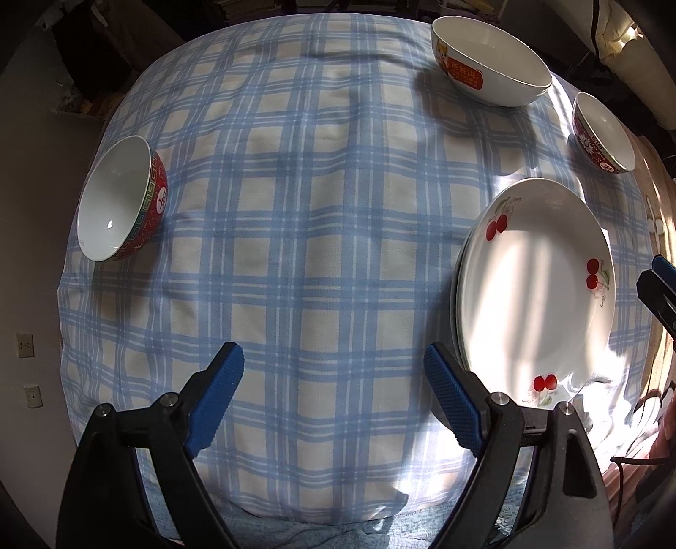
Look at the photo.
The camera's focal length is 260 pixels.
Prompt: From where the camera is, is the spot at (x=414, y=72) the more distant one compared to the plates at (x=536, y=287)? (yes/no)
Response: Yes.

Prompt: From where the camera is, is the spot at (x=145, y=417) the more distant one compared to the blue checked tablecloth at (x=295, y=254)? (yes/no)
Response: No.

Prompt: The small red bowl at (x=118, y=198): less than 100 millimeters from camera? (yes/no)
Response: No.

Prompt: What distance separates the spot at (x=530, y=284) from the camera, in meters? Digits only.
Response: 0.170

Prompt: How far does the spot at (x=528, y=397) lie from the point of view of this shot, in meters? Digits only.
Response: 0.152

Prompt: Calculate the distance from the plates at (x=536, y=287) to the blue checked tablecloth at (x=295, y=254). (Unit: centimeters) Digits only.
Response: 20.0

